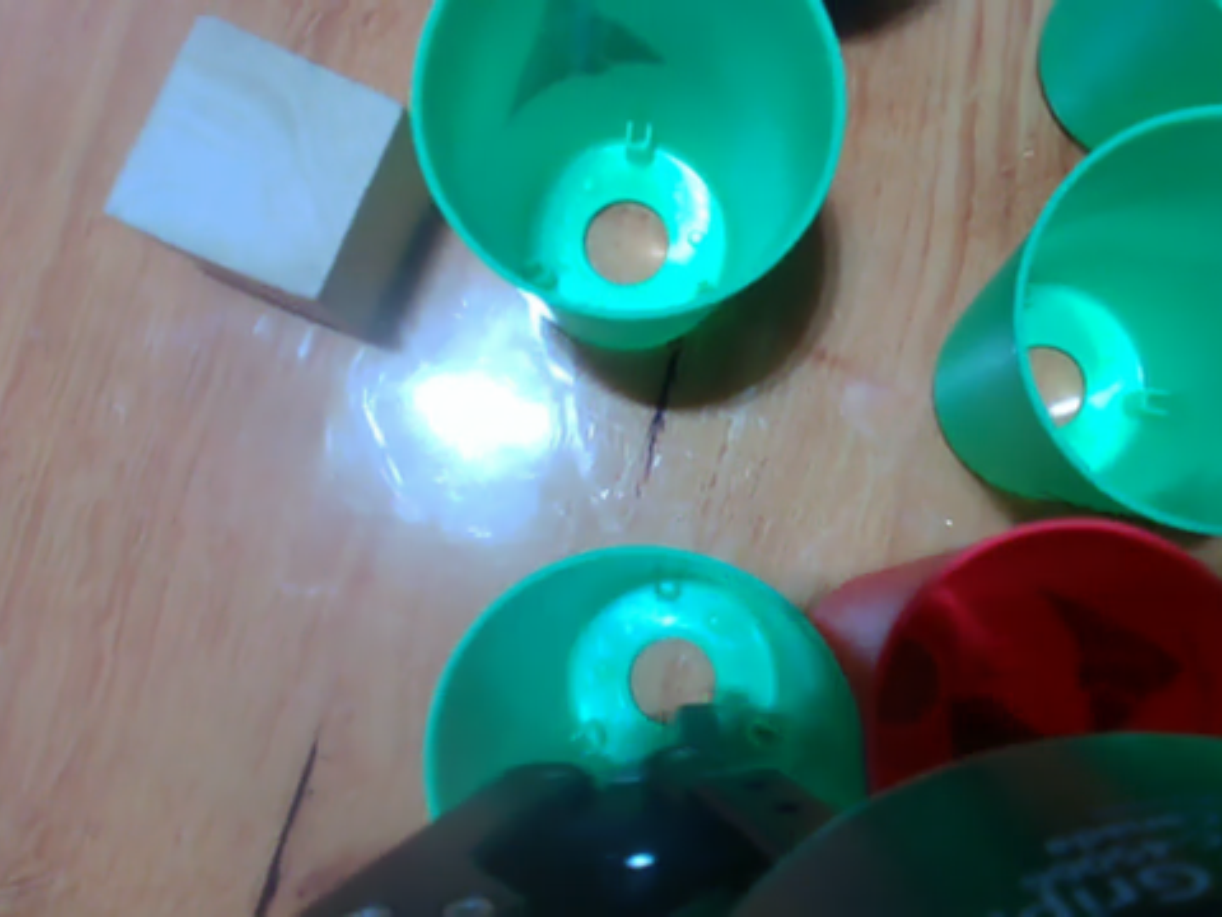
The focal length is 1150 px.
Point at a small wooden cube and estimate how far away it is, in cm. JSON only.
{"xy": [273, 179], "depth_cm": 24.4}
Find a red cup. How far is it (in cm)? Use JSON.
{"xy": [1060, 632], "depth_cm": 25.6}
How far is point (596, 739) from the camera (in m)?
0.284
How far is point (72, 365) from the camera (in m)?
0.293
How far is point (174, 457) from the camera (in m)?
0.293
